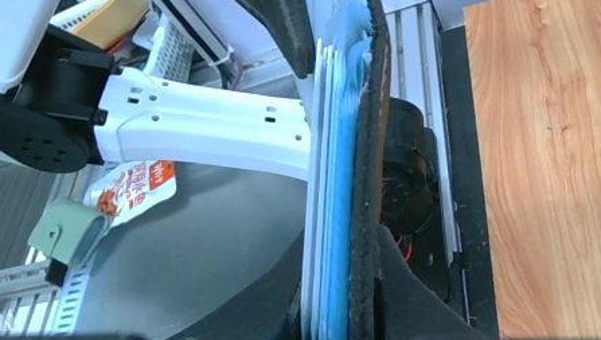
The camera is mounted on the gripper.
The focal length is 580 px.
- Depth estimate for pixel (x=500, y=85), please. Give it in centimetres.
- 61.1 cm
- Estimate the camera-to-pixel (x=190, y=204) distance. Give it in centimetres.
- 73.8 cm
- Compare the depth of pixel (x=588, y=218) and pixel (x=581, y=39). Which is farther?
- Pixel (x=581, y=39)
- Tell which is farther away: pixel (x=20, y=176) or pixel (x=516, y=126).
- Pixel (x=20, y=176)
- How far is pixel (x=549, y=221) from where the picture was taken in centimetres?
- 50.3 cm
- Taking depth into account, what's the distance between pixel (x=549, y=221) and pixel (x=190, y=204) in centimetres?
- 43.0 cm
